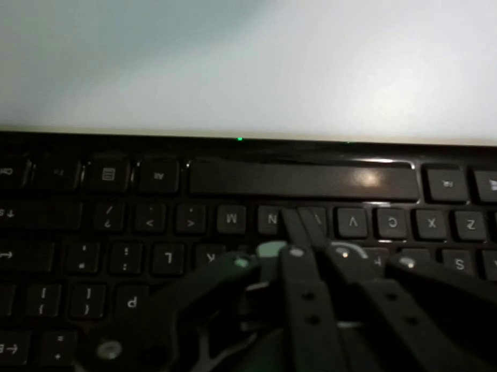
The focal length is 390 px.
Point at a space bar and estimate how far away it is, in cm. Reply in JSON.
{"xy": [225, 177], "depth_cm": 19.1}
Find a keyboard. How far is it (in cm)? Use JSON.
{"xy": [40, 226], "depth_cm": 18.1}
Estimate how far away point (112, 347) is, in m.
0.086
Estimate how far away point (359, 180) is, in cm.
19.3
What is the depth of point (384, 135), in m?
0.217
